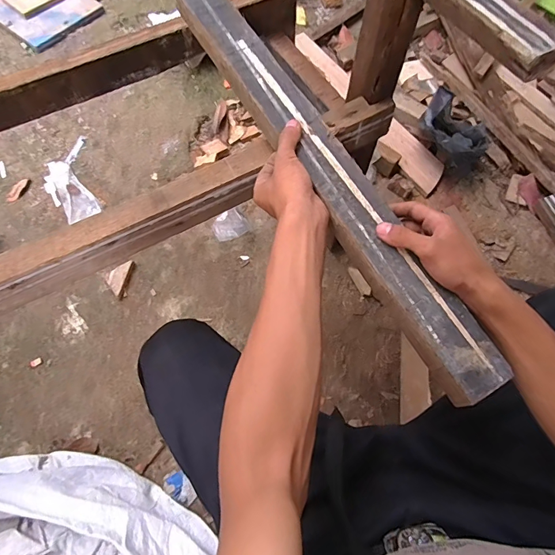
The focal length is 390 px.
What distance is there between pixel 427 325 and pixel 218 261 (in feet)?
2.051

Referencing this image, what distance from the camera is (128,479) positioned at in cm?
73.2

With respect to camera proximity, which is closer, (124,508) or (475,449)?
(475,449)

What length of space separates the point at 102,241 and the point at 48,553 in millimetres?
564

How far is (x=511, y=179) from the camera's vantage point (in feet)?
3.409

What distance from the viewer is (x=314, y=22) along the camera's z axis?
4.088ft

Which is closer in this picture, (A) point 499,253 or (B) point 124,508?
(B) point 124,508

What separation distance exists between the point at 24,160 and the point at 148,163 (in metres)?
0.315

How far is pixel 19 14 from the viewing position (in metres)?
1.198

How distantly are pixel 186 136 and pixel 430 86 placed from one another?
70.0 cm

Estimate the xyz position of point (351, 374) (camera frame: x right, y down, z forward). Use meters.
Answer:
(0.164, 0.210, 0.839)

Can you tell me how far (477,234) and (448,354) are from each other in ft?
2.335

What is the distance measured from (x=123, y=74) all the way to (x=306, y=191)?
417 millimetres

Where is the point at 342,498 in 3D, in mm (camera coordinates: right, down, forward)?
(77, 253, 448)

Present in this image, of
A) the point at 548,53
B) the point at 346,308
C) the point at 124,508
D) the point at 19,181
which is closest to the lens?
the point at 548,53

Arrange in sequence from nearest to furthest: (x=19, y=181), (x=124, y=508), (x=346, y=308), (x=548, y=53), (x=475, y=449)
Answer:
(x=548, y=53) → (x=475, y=449) → (x=124, y=508) → (x=346, y=308) → (x=19, y=181)

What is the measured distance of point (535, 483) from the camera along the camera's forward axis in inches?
18.24

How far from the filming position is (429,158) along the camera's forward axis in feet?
3.333

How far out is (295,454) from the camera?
1.026 feet

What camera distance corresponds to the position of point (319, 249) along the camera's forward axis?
1.329 feet

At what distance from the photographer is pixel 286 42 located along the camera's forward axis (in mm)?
696

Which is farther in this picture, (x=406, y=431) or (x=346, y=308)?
(x=346, y=308)

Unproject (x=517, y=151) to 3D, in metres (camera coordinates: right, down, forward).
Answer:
(0.649, -0.339, 1.019)
